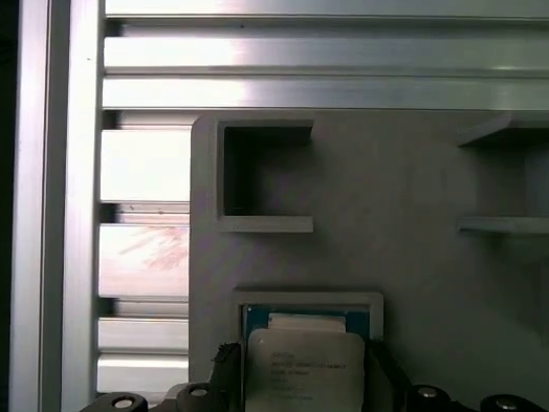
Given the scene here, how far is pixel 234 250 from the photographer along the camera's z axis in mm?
169

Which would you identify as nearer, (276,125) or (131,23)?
(276,125)

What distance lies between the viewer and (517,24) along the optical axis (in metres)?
0.172

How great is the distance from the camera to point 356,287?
0.167m

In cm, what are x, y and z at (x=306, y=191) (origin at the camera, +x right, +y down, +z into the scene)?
(1.3, -0.6, 16.9)

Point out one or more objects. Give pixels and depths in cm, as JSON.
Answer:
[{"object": "blue-green-lined pocket", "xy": [306, 310], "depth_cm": 15.5}, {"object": "cpu", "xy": [304, 378], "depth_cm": 14.9}]

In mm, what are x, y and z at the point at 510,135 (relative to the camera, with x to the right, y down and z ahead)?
(81, -24, 141)

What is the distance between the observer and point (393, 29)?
0.574ft

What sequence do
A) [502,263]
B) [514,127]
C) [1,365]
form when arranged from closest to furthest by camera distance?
[514,127] < [502,263] < [1,365]

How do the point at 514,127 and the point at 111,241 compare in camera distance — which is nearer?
the point at 514,127

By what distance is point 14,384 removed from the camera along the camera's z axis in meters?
0.175

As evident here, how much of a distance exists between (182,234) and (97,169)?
4.6 cm

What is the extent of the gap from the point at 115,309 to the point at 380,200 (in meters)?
0.121

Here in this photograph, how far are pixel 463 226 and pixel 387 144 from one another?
0.146ft

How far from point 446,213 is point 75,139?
15.7 centimetres

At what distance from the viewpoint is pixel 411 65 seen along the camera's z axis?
17.4cm

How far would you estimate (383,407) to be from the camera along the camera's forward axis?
0.125 metres

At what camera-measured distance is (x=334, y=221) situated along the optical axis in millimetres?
168
